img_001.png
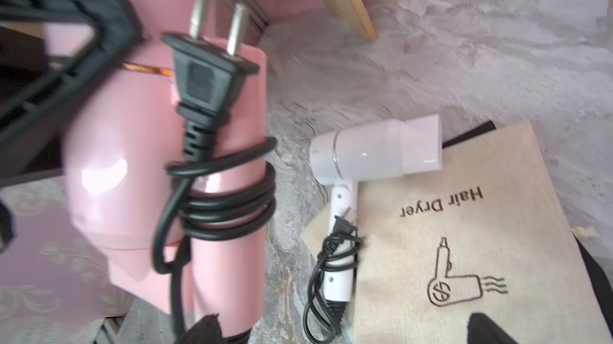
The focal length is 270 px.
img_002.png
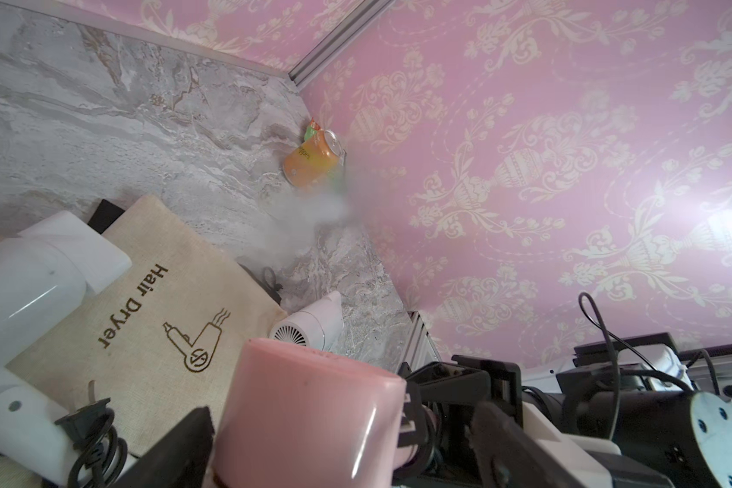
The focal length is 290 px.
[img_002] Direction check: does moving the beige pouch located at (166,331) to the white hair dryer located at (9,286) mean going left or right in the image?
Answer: left
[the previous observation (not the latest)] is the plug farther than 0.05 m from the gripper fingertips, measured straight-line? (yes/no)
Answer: yes
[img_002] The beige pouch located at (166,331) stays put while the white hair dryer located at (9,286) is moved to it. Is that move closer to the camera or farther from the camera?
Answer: farther
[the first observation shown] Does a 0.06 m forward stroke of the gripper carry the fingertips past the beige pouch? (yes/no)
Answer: no
